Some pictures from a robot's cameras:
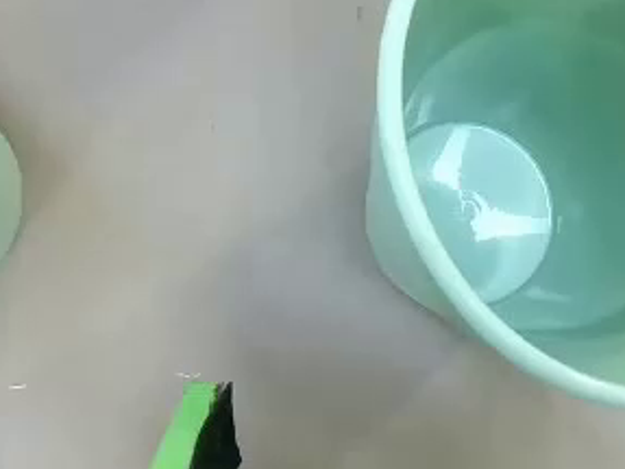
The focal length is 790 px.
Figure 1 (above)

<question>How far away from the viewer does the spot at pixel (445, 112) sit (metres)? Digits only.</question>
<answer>0.248</answer>
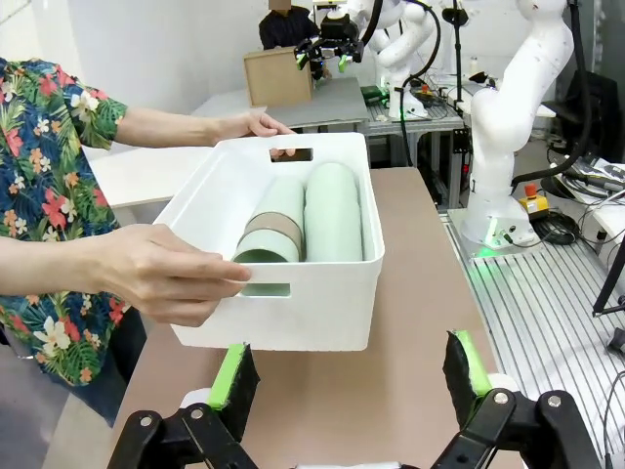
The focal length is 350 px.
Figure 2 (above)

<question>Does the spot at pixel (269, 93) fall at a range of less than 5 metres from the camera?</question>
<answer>yep</answer>
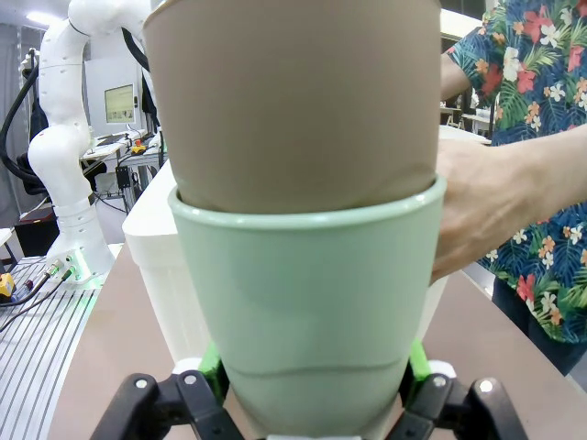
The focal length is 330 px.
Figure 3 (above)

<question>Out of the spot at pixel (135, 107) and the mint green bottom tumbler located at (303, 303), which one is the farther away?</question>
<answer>spot at pixel (135, 107)</answer>
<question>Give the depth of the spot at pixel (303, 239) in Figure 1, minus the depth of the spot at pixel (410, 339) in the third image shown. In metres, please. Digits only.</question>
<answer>0.168</answer>
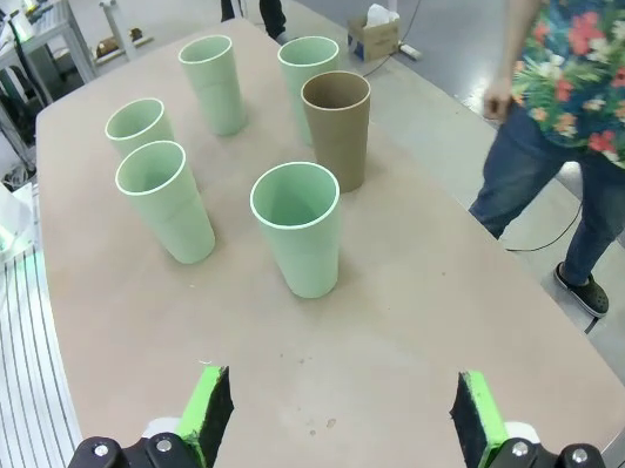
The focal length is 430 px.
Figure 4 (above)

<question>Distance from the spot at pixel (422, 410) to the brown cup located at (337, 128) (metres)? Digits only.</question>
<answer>0.347</answer>
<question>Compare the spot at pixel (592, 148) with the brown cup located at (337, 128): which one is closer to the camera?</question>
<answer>brown cup located at (337, 128)</answer>
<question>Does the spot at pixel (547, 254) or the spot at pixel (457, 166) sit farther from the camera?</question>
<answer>spot at pixel (457, 166)</answer>
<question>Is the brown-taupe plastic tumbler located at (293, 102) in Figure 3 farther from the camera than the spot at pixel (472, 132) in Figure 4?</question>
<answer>nope</answer>
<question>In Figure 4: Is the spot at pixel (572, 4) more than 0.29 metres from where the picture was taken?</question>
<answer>yep</answer>
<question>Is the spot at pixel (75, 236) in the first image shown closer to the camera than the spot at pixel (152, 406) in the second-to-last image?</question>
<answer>nope</answer>
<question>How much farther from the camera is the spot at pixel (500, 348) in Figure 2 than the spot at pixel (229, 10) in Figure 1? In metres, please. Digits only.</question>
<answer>0.381</answer>
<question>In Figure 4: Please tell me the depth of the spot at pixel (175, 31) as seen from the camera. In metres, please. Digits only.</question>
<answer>3.190</answer>
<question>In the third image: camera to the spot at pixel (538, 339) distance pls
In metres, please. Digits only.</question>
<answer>0.470</answer>
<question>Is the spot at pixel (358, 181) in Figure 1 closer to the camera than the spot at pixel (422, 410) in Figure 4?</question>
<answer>yep</answer>
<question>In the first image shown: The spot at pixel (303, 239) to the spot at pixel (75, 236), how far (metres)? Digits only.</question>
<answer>0.078</answer>
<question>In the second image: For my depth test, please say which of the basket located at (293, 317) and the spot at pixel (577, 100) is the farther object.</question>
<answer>spot at pixel (577, 100)</answer>
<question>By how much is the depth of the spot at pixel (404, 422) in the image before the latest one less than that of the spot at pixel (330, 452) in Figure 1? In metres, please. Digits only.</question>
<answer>0.176</answer>
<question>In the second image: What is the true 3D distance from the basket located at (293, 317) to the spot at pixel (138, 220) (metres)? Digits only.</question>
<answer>2.060</answer>
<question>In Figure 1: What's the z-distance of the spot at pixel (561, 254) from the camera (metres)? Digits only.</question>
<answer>0.245</answer>
